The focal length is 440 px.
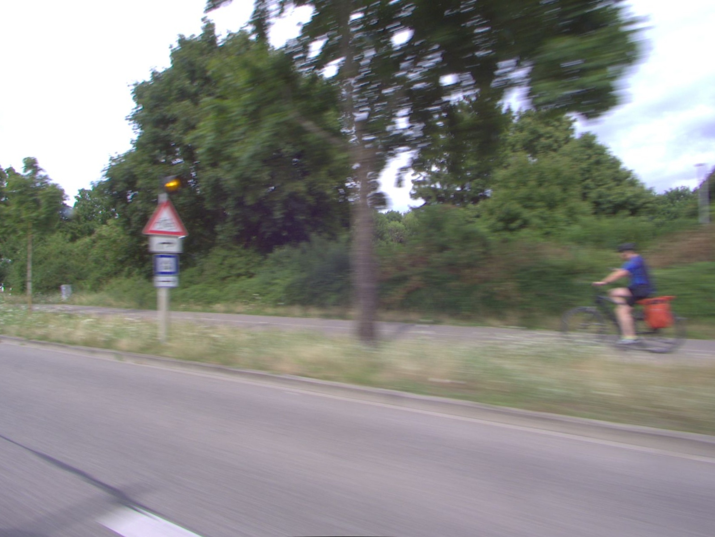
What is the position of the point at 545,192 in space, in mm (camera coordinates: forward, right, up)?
(23495, 9831, 3824)

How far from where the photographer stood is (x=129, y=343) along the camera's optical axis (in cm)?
891

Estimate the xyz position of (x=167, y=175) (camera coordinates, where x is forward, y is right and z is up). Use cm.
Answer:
(1699, -745, 350)

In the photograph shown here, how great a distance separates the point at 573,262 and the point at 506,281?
67.7 inches

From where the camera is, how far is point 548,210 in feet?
75.9

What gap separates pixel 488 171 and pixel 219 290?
1176cm

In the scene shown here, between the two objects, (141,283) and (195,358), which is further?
(141,283)

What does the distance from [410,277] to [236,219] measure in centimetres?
757

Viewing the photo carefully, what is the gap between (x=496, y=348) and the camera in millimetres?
7228

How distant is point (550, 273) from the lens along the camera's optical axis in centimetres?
1182

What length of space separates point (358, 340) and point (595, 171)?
25.3 metres

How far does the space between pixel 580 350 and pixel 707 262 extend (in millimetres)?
6169

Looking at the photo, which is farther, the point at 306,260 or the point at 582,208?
the point at 582,208

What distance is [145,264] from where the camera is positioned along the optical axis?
22429 millimetres

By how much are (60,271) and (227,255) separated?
18.3 m

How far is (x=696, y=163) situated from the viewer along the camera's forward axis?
15.8 metres

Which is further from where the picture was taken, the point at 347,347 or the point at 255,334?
the point at 255,334

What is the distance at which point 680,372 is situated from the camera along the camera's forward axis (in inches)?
235

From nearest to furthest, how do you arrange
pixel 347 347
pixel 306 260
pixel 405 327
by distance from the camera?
pixel 347 347
pixel 405 327
pixel 306 260

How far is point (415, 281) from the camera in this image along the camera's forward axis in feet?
43.4

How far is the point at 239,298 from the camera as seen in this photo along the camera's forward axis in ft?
54.9

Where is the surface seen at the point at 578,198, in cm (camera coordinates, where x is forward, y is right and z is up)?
(2230, 1097, 331)

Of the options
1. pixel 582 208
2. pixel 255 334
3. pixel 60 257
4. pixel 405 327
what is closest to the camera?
pixel 255 334
